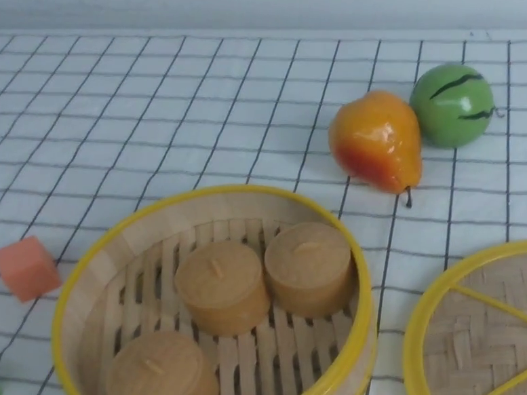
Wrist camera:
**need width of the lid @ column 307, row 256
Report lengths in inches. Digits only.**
2.4

